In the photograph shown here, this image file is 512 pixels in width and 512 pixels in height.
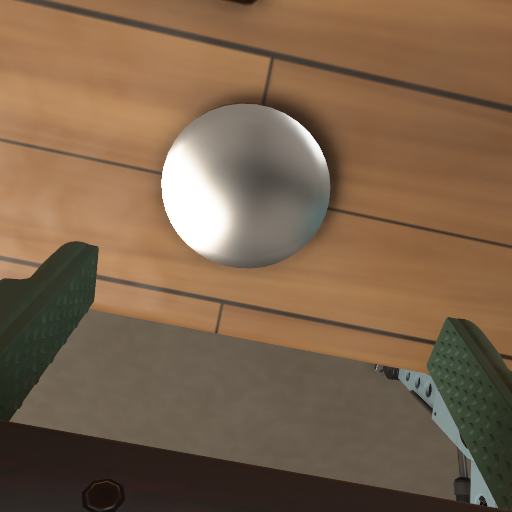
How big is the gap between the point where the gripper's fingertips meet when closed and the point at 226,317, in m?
0.100

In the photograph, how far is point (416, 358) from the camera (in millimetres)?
255

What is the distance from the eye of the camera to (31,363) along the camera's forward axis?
0.106 meters

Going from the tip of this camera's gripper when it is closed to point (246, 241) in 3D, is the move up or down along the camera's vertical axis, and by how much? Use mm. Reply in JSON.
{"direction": "up", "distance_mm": 24}

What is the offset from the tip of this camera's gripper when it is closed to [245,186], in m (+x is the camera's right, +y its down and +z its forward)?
(-0.009, -0.048, 0.059)

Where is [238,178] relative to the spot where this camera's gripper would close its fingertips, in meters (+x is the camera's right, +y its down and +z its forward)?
(-0.012, -0.051, 0.057)

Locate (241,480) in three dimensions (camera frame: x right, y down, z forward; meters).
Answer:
(-0.002, 0.029, 0.060)

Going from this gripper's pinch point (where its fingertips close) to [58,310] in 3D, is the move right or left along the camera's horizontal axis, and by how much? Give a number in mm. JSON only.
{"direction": "left", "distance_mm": 54}

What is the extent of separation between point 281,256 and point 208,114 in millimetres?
72

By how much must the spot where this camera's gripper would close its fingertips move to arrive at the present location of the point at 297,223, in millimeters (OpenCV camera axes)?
(14, -32, 65)

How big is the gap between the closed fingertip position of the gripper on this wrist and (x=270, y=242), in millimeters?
73

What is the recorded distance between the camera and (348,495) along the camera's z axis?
6.2cm

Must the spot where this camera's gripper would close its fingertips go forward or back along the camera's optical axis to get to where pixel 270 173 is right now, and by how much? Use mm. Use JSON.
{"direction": "forward", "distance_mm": 56}

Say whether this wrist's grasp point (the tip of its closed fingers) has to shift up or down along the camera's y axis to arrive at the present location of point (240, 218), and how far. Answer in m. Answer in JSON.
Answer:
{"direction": "up", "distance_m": 0.034}

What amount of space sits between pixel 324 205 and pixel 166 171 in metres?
0.072

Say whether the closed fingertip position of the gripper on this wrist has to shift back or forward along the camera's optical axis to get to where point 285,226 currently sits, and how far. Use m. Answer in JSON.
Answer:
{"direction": "forward", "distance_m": 0.066}

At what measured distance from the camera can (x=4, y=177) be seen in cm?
22.2

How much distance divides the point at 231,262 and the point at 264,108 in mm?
72

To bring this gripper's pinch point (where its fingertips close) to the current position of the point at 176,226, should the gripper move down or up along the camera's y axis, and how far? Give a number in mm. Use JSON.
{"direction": "up", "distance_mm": 31}

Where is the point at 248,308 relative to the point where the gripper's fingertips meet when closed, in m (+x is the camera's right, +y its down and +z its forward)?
(-0.008, 0.010, 0.094)
